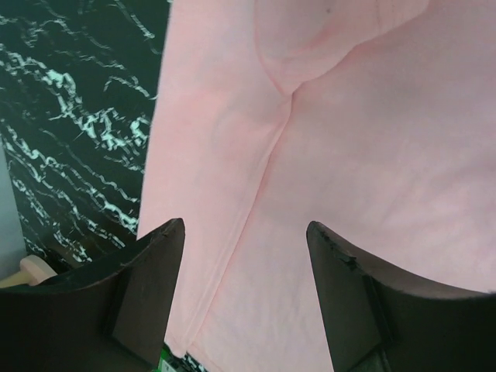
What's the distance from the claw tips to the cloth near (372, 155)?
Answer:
The fingertips are 9.4 cm from the cloth near (372, 155).
